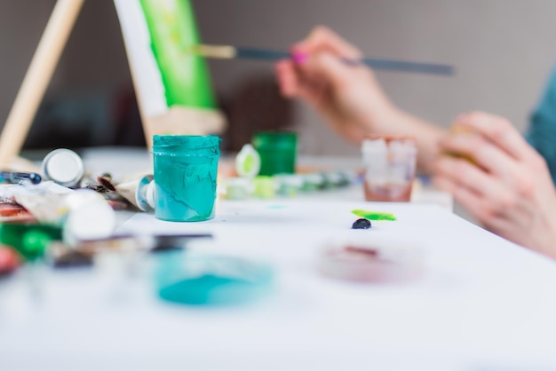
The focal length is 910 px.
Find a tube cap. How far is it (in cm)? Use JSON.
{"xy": [63, 167], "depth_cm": 45.7}
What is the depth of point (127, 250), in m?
0.34
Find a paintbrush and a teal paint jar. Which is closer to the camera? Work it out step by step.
Paintbrush: pixel (302, 57), depth ≈ 71.6 cm
Teal paint jar: pixel (185, 177), depth ≈ 41.2 cm
Comparison: 41.2 < 71.6
Closer to the camera: teal paint jar
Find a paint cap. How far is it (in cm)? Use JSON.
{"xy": [371, 260], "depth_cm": 33.2}
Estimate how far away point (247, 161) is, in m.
0.56
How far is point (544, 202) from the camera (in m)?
0.53
